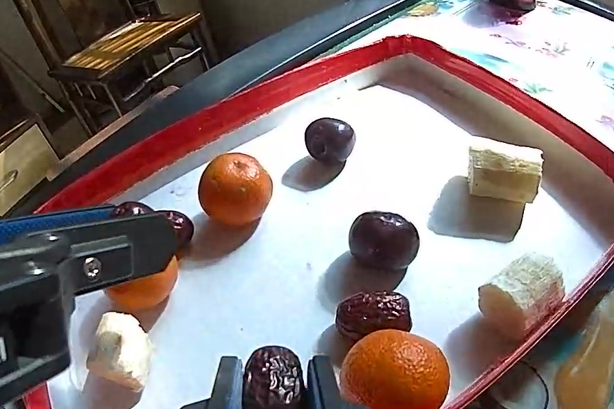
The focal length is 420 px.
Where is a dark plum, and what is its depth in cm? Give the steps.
Pixel: (331, 139)
Endpoints: (304, 140), (355, 140)
Apparent span = 355 - 304 = 51 px
Actual span: about 2.6 cm
Distance = focal length * actual span / apparent span = 420 * 2.6 / 51 = 21.4 cm
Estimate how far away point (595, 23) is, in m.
0.301
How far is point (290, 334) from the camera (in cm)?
17.0
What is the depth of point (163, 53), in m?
1.195
